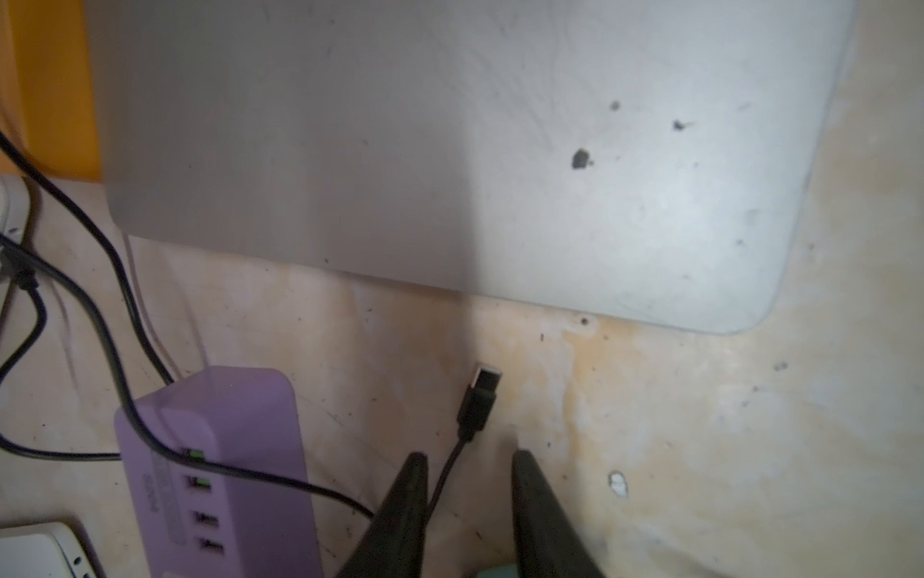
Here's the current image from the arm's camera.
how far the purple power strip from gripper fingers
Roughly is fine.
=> 8 cm
